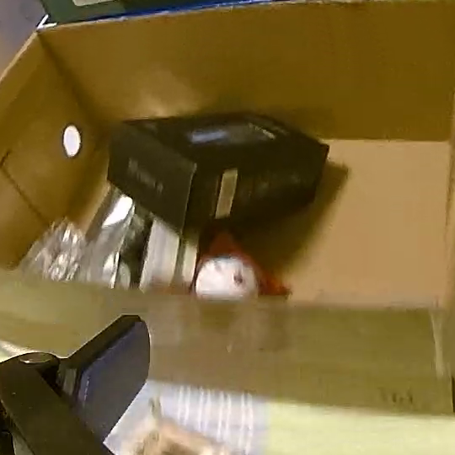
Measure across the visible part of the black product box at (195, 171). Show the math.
Physical size ≈ 14.6 cm
Edges: (109, 178), (324, 163)
Size in the image = √((324 − 109)² + (178 − 163)²) = 216 px
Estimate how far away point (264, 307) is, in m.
0.257
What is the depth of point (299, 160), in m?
0.422
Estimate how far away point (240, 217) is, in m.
0.386
